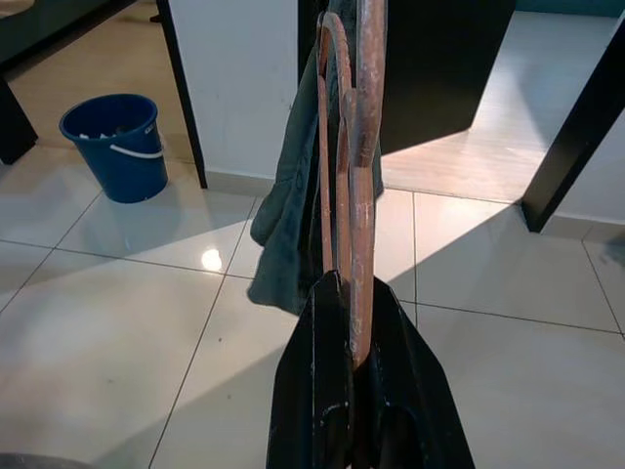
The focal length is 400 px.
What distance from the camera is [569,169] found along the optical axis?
41.11 inches

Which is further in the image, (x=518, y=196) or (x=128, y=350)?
(x=518, y=196)

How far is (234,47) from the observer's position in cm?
97.5

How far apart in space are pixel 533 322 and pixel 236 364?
0.754m

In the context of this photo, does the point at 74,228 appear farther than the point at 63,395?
Yes

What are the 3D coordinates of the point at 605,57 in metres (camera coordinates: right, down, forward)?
(0.718, -0.423, 0.963)

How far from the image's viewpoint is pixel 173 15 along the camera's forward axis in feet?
3.059

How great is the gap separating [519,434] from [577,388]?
0.610 ft

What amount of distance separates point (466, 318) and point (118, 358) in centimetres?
87.1

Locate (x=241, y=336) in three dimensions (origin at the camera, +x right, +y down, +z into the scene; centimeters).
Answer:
(-18.0, 27.0, 99.1)

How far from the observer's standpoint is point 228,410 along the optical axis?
0.882m

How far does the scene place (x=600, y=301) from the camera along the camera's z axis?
1.037m

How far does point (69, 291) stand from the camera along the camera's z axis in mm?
1059

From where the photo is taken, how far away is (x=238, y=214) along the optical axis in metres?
1.254

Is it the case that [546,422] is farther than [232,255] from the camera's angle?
No

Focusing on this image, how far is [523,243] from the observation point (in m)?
1.166

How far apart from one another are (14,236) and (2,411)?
1.758 feet

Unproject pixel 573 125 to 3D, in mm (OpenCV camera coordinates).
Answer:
(702, -280, 1053)

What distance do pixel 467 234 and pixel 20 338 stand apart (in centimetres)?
123.7

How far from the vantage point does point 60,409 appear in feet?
2.856

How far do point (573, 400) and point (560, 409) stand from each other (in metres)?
0.043
